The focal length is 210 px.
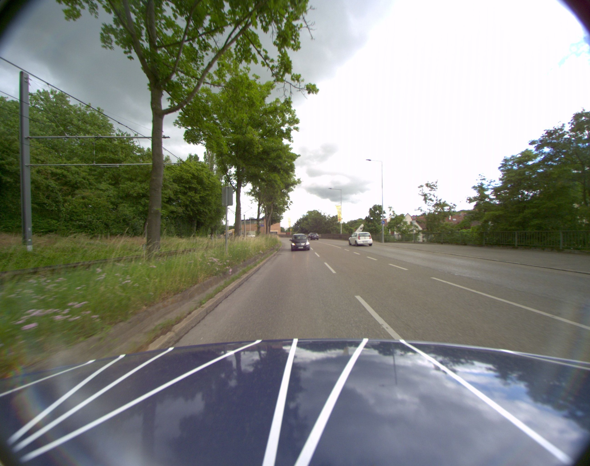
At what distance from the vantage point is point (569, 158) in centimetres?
1212

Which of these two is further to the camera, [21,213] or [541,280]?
[21,213]

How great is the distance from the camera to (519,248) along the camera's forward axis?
14.0m

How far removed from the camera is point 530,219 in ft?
47.1

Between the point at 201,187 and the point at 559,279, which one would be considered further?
the point at 201,187

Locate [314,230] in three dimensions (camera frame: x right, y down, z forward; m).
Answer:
(5.66, -1.58, 66.17)

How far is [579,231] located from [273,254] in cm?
1855

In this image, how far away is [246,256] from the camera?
387 inches

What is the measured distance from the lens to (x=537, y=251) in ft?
41.1

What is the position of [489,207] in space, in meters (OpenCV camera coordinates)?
(16.75, -2.38, 17.90)

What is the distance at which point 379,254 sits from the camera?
1470 cm

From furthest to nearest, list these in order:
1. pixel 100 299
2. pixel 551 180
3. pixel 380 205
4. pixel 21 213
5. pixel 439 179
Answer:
1. pixel 380 205
2. pixel 439 179
3. pixel 551 180
4. pixel 21 213
5. pixel 100 299

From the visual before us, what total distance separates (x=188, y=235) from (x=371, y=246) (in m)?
29.4

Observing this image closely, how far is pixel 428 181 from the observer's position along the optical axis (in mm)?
27944

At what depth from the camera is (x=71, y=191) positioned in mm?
20121

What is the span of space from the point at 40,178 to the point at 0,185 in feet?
6.68

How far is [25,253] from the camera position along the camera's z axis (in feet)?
37.3

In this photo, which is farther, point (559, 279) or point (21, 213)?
point (21, 213)

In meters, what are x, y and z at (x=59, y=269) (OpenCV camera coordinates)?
(-13.12, 1.88, 11.48)

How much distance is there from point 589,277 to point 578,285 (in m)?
1.23

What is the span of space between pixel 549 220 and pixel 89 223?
112ft

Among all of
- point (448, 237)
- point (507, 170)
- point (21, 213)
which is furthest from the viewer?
point (448, 237)

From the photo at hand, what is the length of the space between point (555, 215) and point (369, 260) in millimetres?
12116
